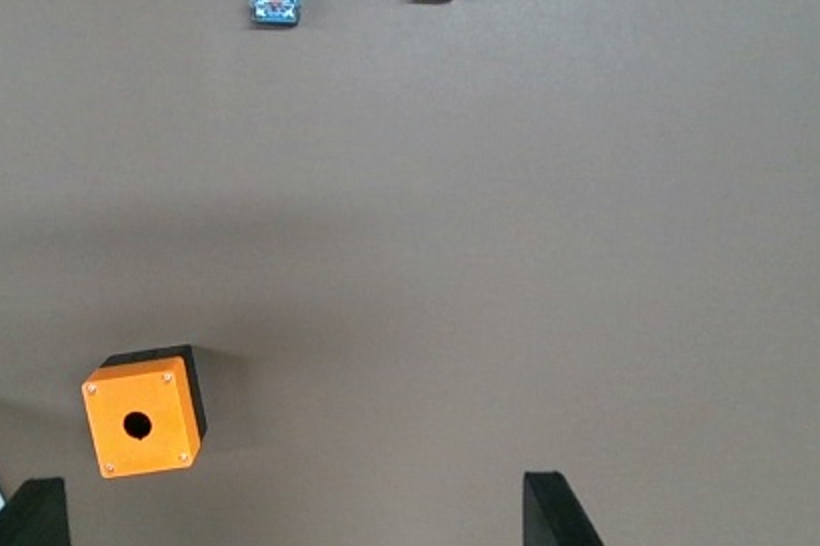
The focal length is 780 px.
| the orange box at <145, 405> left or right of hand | left |
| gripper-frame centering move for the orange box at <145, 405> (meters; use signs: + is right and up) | (-0.137, -0.136) |
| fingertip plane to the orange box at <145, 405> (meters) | 0.405 |
